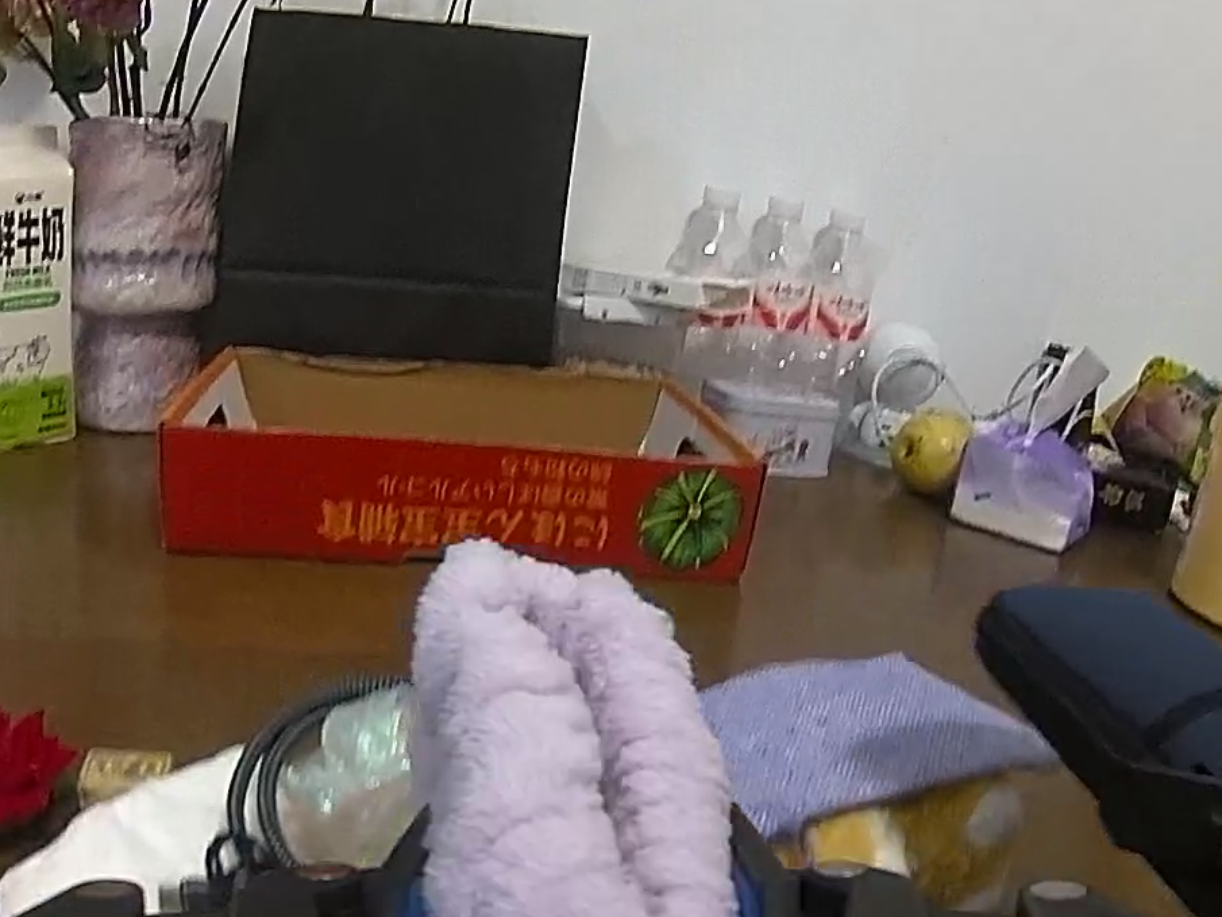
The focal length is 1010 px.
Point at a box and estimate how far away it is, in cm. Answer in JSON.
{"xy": [286, 455], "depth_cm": 50.1}
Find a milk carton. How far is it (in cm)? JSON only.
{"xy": [16, 193], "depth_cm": 58.5}
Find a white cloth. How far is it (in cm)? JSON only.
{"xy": [151, 839], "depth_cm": 27.6}
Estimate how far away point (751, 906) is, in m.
0.11
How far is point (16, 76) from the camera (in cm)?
67.8
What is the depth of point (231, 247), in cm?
68.3
